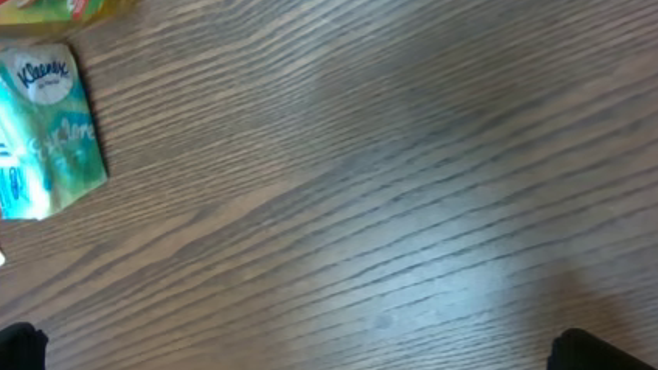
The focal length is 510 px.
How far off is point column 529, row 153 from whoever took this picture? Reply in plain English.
The camera is 232 mm from point column 529, row 153.

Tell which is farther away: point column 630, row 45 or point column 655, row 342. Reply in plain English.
Point column 655, row 342 is the farther one.

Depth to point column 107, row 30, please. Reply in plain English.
Roughly 240 mm from the viewpoint.

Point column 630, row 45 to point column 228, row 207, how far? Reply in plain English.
Roughly 200 mm in a straight line.

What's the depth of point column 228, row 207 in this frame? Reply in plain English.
268 mm from the camera.

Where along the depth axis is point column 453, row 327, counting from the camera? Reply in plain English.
About 274 mm from the camera.

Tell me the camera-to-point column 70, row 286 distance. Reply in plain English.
It's roughly 306 mm from the lens.

